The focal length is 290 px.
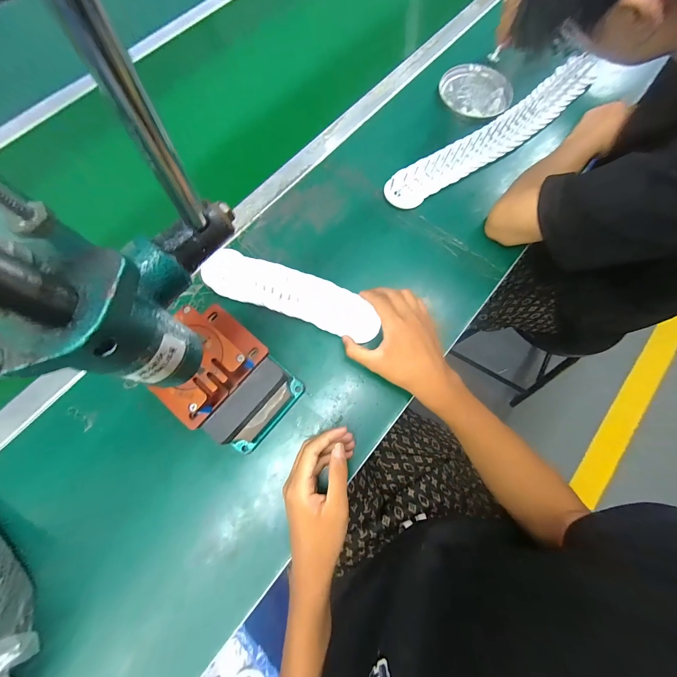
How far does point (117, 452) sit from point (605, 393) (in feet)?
5.05

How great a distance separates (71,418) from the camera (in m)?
0.36

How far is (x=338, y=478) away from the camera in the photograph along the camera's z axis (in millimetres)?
291

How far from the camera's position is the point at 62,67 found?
1.00 metres

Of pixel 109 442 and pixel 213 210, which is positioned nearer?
pixel 213 210

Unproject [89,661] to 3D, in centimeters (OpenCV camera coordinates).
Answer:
(-28.4, 36.7, 33.3)

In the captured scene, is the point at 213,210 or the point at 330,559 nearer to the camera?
the point at 213,210

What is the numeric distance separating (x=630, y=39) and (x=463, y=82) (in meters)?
0.33

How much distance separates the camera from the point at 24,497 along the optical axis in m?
0.33

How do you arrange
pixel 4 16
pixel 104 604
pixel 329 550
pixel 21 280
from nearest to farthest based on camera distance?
pixel 21 280 < pixel 329 550 < pixel 104 604 < pixel 4 16

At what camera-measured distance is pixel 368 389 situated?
15.22 inches

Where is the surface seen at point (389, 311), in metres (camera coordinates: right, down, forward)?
(0.061, -0.032, 0.349)

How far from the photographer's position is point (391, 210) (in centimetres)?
45.3

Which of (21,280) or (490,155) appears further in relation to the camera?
(490,155)

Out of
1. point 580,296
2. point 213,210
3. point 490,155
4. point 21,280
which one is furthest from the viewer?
point 580,296

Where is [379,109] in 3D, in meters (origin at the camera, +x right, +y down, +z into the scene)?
(0.071, -0.390, 0.498)

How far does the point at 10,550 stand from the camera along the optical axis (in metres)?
0.31

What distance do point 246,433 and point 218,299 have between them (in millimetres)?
190

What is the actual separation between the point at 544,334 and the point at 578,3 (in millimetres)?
588

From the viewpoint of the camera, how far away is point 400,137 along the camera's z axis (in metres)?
0.49

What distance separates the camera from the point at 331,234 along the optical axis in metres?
0.44

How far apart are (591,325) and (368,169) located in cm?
56.1
